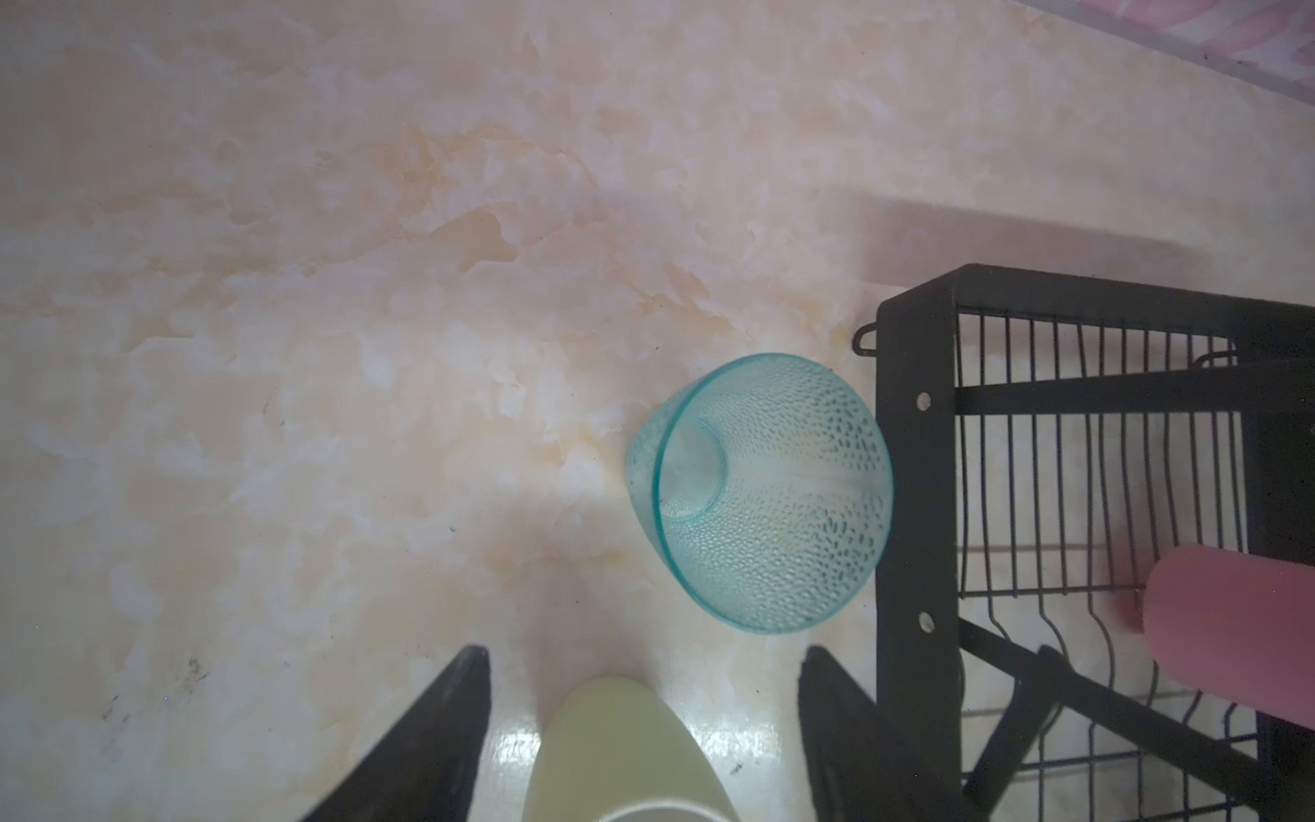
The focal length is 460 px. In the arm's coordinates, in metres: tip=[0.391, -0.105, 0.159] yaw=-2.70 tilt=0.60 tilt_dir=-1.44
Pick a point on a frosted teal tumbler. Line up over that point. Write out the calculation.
Frosted teal tumbler: at (709, 457)
Where the gripper would land: (576, 546)
Offset right in the picture ≈ 0.072 m
Offset up in the picture ≈ 0.042 m
Picture right, in the arm's axes = (cos(yaw), sin(yaw)) = (cos(-2.70), sin(-2.70)) = (-0.904, -0.427)
Picture up, in the arm's axes = (-sin(yaw), cos(yaw)) = (0.427, -0.904)
Move = offset right · picture right + offset up · picture up = 0.072 · (-0.904, -0.427) + 0.042 · (0.427, -0.904) = (-0.047, -0.069) m
New position = tip + move = (0.391, -0.105) + (-0.047, -0.069) = (0.344, -0.174) m
Distance to move = √((-0.047)² + (-0.069)²) = 0.083 m
Already lined up (within 0.02 m)? 0.083 ≥ 0.02, so no
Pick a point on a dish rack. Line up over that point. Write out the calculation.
Dish rack: at (1034, 546)
Where the gripper would land: (576, 546)
Offset right in the picture ≈ 0.289 m
Offset up in the picture ≈ -0.011 m
Picture right, in the arm's axes = (cos(yaw), sin(yaw)) = (cos(-2.70), sin(-2.70)) = (-0.904, -0.427)
Picture up, in the arm's axes = (-sin(yaw), cos(yaw)) = (0.427, -0.904)
Move = offset right · picture right + offset up · picture up = 0.289 · (-0.904, -0.427) + (-0.011) · (0.427, -0.904) = (-0.266, -0.113) m
New position = tip + move = (0.391, -0.105) + (-0.266, -0.113) = (0.125, -0.218) m
Distance to move = √((-0.266)² + (-0.113)²) = 0.289 m
Already lined up (within 0.02 m)? 0.289 ≥ 0.02, so no
